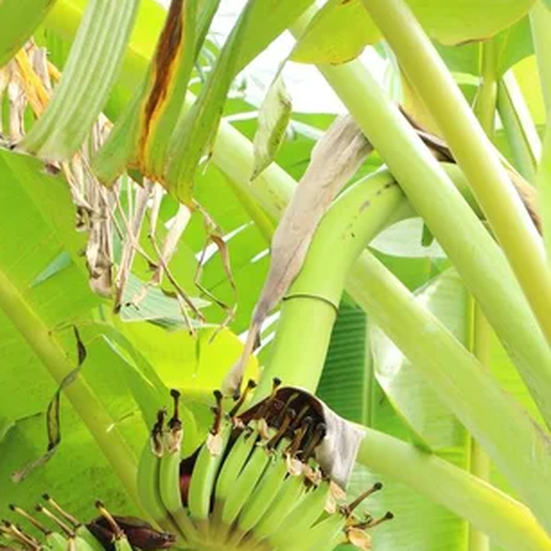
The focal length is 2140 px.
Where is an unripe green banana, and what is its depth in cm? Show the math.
Location: (207, 469)
Edges: (194, 519), (219, 402)
Size in the image = sqrt((219 - 194)**2 + (519 - 402)**2) = 120 px
Physical size ~ 11.3 cm
Distance from the camera = focal length * physical size / size in the image = 2140 * 11.3 / 120 = 201.5 cm
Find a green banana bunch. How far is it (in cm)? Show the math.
Location: (252, 487)
Edges: (140, 456), (384, 519)
Size in the image = sqrt((384 - 140)**2 + (519 - 456)**2) = 252 px
Physical size ~ 24.0 cm
Distance from the camera = focal length * physical size / size in the image = 2140 * 24.0 / 252 = 203.8 cm
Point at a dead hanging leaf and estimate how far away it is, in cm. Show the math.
Location: (304, 219)
Edges: (228, 381), (350, 119)
Size in the image = sqrt((350 - 228)**2 + (381 - 119)**2) = 289 px
Physical size ~ 29.8 cm
Distance from the camera = focal length * physical size / size in the image = 2140 * 29.8 / 289 = 220.7 cm
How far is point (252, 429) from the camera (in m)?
2.023
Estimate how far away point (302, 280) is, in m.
2.131
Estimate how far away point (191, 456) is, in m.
2.088
